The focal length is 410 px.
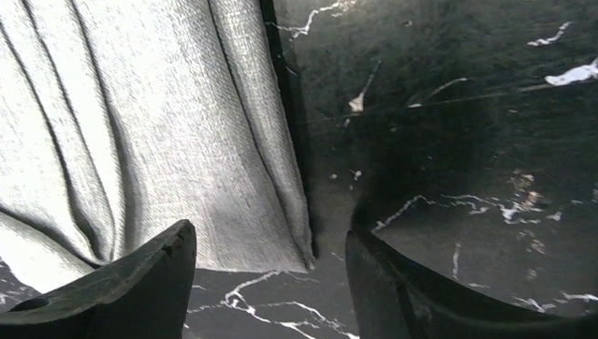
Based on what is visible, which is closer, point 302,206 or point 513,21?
point 513,21

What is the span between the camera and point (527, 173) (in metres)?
0.128

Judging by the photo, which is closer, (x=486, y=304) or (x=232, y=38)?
(x=486, y=304)

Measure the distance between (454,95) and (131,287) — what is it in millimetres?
102

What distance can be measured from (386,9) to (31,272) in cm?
19.4

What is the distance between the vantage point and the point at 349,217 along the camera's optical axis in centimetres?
15.2

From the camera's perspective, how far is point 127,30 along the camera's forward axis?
131mm

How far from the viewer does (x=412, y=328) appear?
7.9cm

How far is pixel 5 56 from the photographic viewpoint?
14.5 centimetres

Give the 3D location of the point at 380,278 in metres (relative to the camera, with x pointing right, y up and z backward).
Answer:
(0.020, -0.027, -0.101)

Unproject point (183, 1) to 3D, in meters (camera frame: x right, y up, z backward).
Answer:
(-0.035, 0.050, -0.121)

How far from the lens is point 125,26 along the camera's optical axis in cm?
13.0

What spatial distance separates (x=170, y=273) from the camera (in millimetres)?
111

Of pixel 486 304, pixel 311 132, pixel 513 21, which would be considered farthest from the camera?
pixel 311 132

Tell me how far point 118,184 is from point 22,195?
0.163 ft

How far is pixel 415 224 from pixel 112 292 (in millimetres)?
103

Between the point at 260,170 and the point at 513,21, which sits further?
the point at 260,170

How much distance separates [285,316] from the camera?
0.605 feet

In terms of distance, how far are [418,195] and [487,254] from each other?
0.032m

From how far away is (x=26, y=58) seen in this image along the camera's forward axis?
0.472ft

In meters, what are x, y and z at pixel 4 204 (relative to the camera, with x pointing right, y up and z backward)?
(-0.134, -0.016, -0.175)

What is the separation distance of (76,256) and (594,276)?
204 mm

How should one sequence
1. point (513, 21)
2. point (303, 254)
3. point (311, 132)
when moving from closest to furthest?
point (513, 21)
point (311, 132)
point (303, 254)
